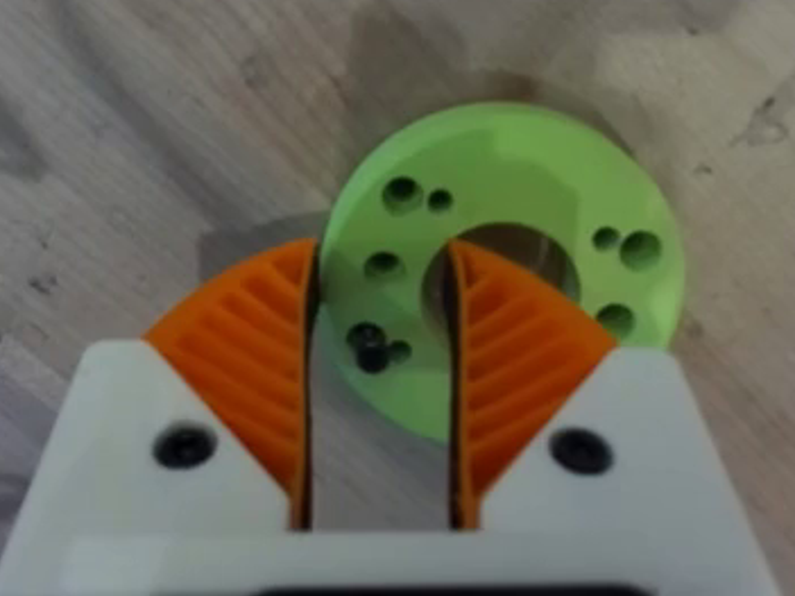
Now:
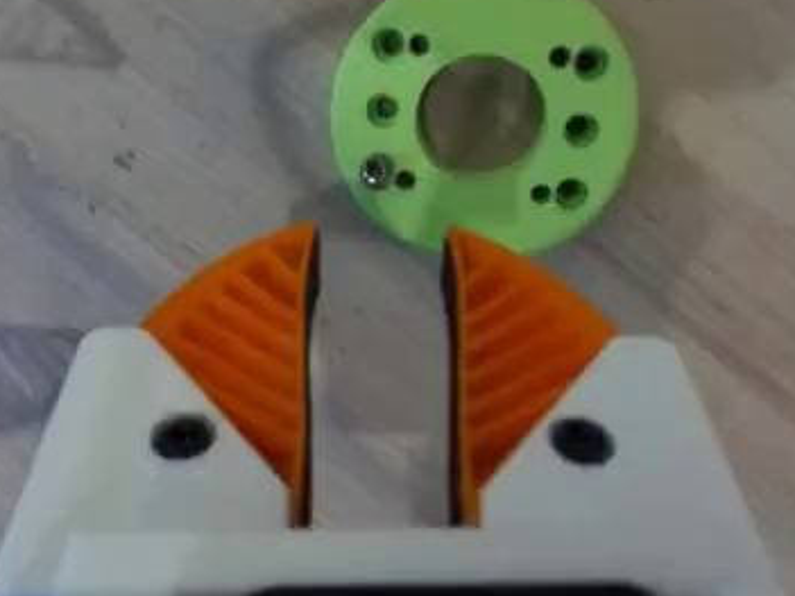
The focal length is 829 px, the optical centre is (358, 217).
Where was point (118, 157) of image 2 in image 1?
[36, 281]
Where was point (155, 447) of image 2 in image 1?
on the gripper
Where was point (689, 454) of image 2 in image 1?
on the gripper
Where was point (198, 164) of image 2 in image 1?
[136, 299]
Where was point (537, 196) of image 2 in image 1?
hidden
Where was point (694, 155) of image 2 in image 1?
[716, 344]
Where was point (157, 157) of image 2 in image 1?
[85, 286]
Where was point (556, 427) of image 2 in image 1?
on the gripper
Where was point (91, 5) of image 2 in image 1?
[11, 96]
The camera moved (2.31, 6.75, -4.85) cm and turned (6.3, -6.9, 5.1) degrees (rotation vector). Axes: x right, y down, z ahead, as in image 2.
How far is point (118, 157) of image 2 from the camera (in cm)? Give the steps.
Same point in image 1: (36, 281)
Lens distortion: small
With the camera's turn undone = (36, 281) rotated by (-6.3, 6.9, -5.1) degrees = (153, 393)
Disparity in y = 393 - 157 = 236 px
Pixels from centre = 393 - 217 = 176 px
Depth = (focal length * move down - pixels from centre * move ahead) / disparity = (829 * 6.75 - 176 * (-4.85)) / 236 = (5595.75 - (-853.6)) / 236 = 6449.35 / 236 = 27.3 cm
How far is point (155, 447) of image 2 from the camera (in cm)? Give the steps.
Same point in image 1: it moves with the camera, so can't triangulate
Estimated depth ~ 14.0 cm
